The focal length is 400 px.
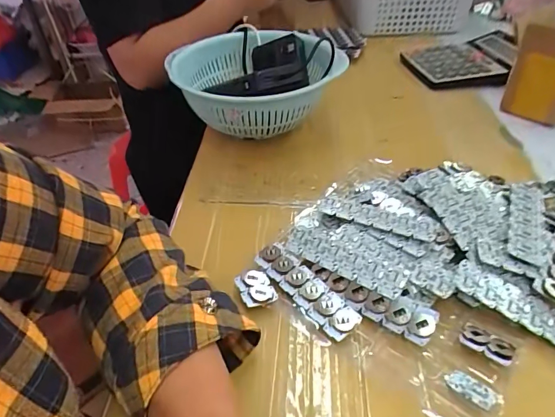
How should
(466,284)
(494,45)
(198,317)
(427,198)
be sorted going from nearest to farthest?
(198,317), (466,284), (427,198), (494,45)

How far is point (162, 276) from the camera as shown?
11.28 inches

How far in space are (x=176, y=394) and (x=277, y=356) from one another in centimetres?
11.4

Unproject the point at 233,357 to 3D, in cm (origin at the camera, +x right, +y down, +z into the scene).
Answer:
(-3.5, 11.7, 31.1)

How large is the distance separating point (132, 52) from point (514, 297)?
0.667 meters

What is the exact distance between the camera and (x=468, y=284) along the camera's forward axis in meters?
0.338

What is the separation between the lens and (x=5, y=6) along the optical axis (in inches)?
67.85

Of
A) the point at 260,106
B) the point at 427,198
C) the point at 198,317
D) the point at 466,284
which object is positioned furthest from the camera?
the point at 260,106

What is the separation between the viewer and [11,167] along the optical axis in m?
0.229

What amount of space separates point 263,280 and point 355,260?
0.084 metres

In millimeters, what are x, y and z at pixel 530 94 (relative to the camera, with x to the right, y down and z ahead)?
(347, -157, 578)

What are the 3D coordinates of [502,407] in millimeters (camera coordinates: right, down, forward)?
(152, 135, 283)

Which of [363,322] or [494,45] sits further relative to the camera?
[494,45]

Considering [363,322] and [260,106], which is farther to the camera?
[260,106]

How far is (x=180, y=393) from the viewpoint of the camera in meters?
0.221

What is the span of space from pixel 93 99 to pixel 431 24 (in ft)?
4.921

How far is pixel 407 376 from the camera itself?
30.2 cm

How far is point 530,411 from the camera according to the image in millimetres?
283

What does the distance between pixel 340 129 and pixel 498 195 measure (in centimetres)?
23.7

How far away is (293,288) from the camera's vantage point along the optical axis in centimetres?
35.0

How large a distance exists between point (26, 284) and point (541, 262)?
392 mm

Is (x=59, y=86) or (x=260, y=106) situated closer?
(x=260, y=106)

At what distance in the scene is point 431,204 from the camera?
0.397 meters
